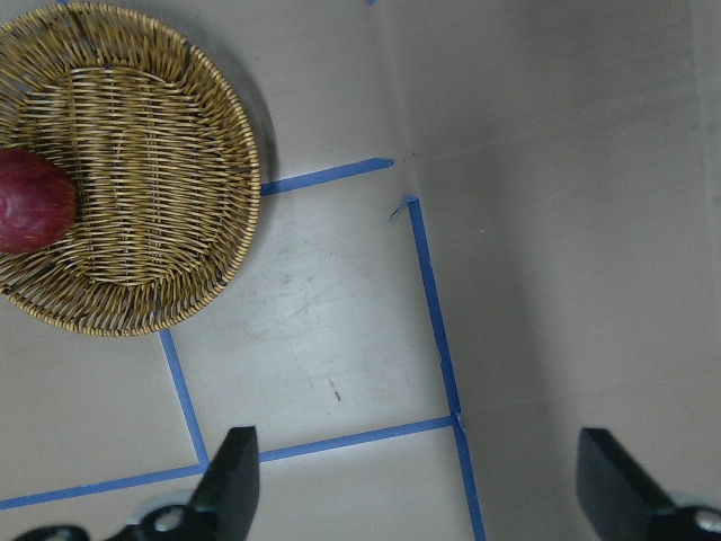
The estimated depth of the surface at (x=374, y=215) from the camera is 17.1 inches.
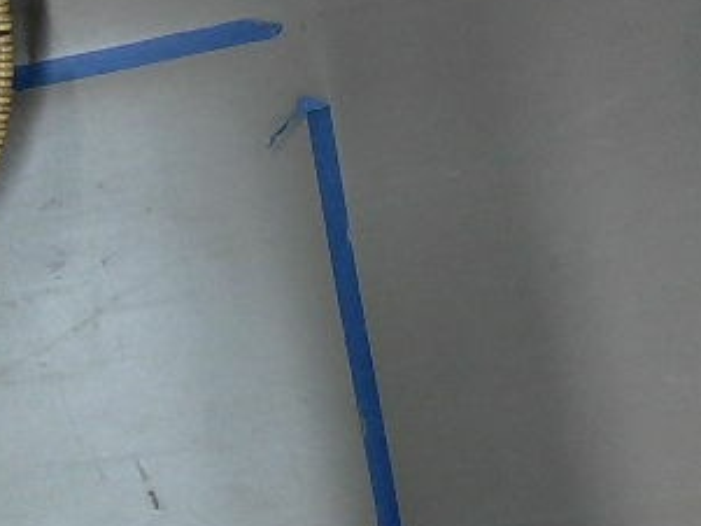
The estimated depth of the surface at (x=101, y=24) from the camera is 16.8 inches.
